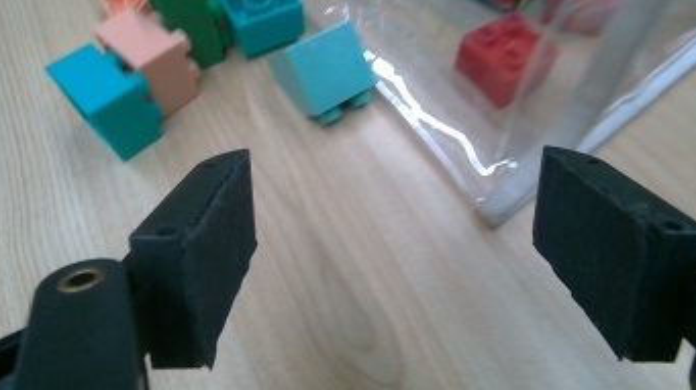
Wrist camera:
* **width across the red brick at column 505, row 54:** 3.5 centimeters
